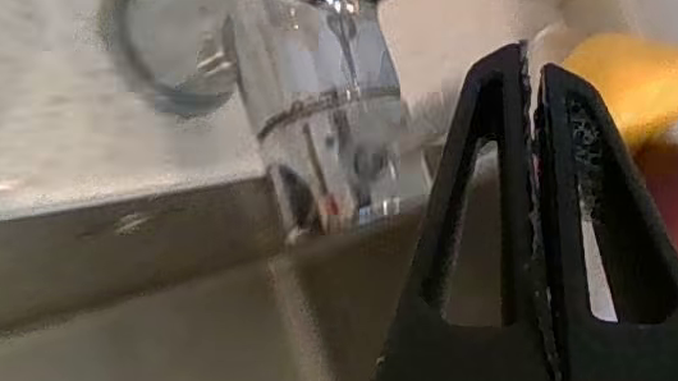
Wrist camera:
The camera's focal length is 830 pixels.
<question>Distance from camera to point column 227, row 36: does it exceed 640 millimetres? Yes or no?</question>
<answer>no</answer>
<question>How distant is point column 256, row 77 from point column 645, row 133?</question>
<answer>349 millimetres</answer>
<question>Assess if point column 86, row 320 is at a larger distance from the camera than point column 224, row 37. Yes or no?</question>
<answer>yes</answer>
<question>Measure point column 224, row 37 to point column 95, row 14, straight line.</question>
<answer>48 millimetres</answer>
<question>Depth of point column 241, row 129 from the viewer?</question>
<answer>325 millimetres</answer>
